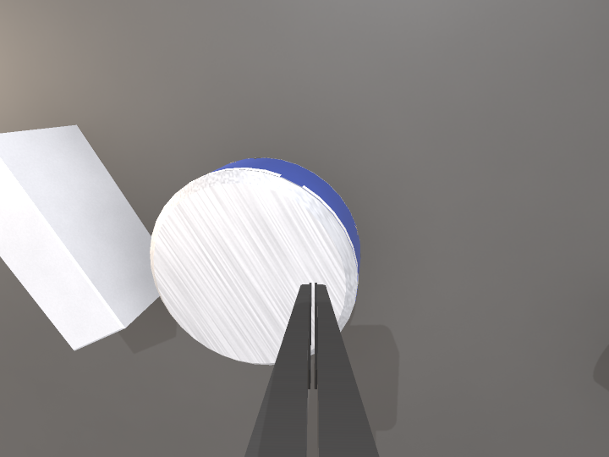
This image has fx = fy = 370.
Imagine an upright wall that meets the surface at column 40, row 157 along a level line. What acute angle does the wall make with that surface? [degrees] 0°
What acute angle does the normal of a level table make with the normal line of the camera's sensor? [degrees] 23°
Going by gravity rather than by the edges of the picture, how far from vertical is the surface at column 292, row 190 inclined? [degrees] 45°
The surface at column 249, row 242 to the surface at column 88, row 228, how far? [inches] 2.8 in
